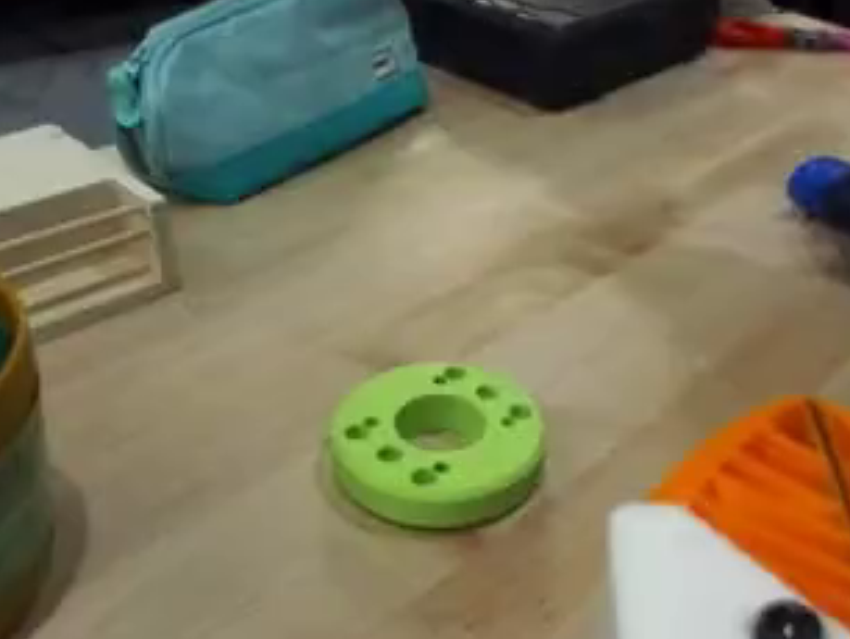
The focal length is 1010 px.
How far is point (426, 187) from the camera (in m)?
0.63
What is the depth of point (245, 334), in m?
0.49
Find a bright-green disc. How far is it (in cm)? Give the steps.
Pixel: (440, 434)
Edge pixels: (329, 445), (543, 445)
Size in the image = 543 - 329 = 214 px
Actual size ≈ 8.5 cm
Distance from the camera = focal length * actual size / size in the image = 1010 * 8.5 / 214 = 40.1 cm
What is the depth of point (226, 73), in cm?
57.8
